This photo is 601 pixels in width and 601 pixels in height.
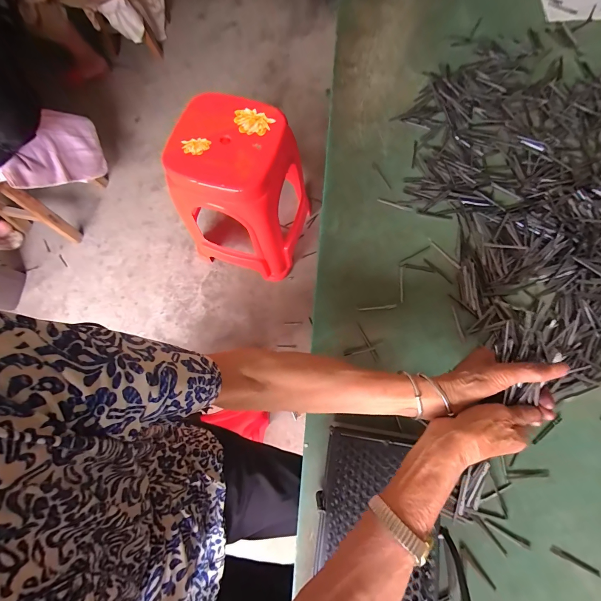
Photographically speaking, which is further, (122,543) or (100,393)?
(122,543)

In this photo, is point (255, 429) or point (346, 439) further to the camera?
point (255, 429)

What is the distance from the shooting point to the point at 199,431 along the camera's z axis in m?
0.51

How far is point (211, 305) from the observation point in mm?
1121

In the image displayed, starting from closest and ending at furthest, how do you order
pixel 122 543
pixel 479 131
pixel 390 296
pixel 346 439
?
pixel 122 543 → pixel 346 439 → pixel 390 296 → pixel 479 131

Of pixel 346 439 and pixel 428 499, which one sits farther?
pixel 346 439

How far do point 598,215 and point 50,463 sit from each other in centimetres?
78.5

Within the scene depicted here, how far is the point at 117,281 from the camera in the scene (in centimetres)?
118.3

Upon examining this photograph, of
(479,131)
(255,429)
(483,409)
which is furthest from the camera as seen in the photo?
(255,429)

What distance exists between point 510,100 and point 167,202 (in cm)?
116.9

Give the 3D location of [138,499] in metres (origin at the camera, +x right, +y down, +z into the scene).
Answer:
(-0.163, 0.200, 0.298)

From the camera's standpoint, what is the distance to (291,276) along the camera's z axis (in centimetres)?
114.8

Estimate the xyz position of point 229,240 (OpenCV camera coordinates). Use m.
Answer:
(-0.296, -0.248, 1.227)

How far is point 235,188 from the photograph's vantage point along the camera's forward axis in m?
0.72

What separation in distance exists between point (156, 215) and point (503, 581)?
4.746 feet

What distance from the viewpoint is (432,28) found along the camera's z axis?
64.8 cm

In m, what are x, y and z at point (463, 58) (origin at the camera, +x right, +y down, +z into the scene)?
(0.354, -0.526, 0.642)

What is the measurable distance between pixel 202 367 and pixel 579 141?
81.7cm

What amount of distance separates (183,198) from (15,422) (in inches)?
31.07

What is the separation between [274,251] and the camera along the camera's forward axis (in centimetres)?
101.5

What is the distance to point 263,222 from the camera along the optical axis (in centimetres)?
87.1

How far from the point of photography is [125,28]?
1.22 meters

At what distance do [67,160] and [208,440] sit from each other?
3.872 feet
